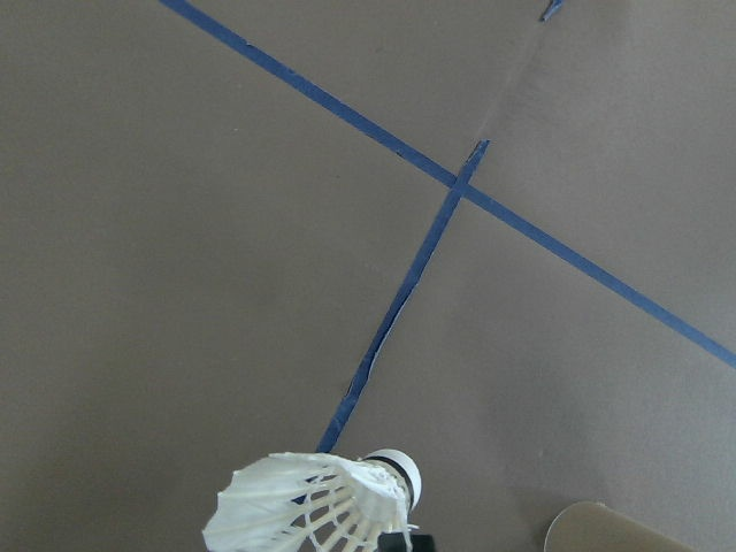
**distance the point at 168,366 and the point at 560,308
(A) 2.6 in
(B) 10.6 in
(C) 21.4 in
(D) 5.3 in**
(B)

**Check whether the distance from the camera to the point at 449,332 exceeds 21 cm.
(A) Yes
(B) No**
(A)

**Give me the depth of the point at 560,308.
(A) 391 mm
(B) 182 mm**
(A)

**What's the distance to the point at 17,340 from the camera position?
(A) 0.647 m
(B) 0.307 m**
(B)

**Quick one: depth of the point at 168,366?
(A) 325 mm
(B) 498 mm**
(A)

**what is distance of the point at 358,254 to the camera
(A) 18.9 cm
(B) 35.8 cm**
(B)

